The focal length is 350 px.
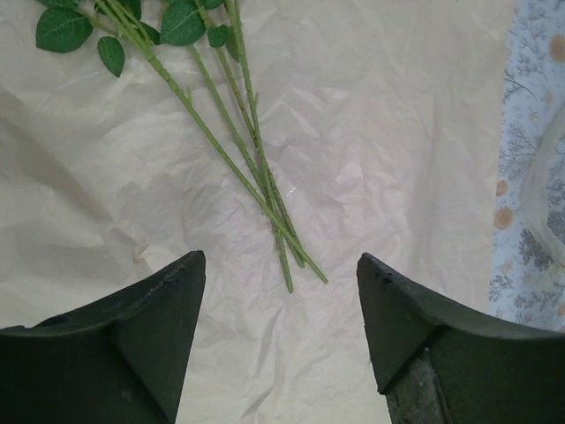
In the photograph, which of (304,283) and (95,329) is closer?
(95,329)

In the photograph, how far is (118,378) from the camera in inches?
2.84

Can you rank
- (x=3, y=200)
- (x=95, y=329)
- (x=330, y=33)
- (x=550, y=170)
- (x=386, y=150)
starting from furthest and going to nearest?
(x=550, y=170)
(x=386, y=150)
(x=330, y=33)
(x=3, y=200)
(x=95, y=329)

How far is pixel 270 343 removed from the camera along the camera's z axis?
33.4cm

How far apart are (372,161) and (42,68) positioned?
0.298 metres

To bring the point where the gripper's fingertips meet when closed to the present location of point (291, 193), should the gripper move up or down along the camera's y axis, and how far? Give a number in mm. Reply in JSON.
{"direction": "up", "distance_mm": 41}

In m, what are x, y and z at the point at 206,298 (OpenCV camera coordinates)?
(-0.070, 0.074, 0.309)

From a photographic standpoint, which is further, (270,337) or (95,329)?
(270,337)

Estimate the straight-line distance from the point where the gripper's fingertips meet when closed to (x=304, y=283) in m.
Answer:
0.202

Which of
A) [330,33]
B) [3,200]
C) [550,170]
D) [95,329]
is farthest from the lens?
[550,170]

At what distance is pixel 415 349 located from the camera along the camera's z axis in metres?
0.083

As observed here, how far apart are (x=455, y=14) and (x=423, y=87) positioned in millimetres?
100

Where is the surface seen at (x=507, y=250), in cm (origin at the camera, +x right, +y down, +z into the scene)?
(29.2, 4.6, 44.6)

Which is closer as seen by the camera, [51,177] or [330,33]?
[51,177]

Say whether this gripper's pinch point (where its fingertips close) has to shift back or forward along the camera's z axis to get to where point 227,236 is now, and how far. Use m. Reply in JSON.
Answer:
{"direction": "forward", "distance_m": 0.162}

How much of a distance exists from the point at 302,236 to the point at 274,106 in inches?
4.98

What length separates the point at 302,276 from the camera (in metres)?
0.343

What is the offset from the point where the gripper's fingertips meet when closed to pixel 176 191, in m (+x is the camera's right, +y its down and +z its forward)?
(-0.090, -0.040, 0.144)

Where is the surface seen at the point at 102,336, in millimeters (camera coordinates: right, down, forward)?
(-35, 23, 66)

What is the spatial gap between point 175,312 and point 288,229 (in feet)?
0.743

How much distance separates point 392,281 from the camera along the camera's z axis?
107mm

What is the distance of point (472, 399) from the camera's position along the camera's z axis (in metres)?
0.062

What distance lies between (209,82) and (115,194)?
122mm

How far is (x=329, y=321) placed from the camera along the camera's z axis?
1.167ft

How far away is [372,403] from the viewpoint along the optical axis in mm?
378

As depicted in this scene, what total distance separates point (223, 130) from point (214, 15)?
98 mm

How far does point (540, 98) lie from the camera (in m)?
0.450
